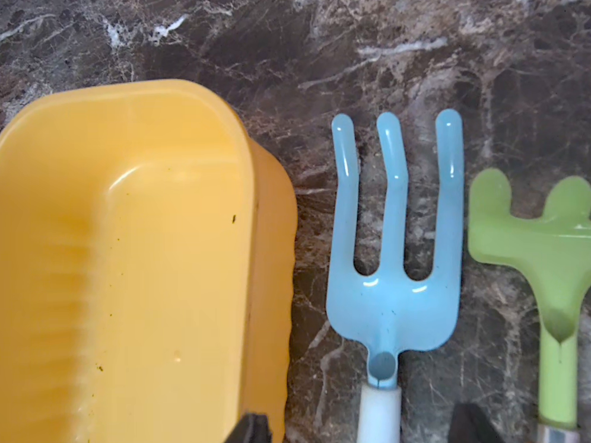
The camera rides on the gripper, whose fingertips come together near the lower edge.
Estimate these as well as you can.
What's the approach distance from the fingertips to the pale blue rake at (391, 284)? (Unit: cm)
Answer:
9.1
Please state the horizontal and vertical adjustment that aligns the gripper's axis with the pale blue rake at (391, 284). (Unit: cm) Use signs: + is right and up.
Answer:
1.9, -2.5
